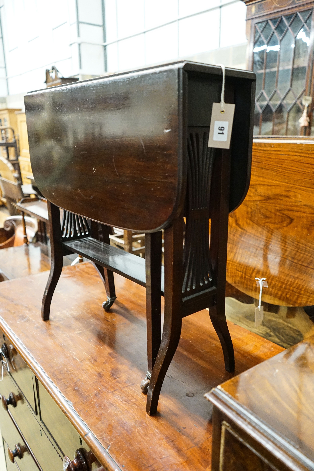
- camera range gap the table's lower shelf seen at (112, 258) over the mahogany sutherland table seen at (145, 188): 323 millimeters
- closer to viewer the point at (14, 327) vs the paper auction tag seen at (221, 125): the paper auction tag seen at (221, 125)
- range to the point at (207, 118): 956 millimeters
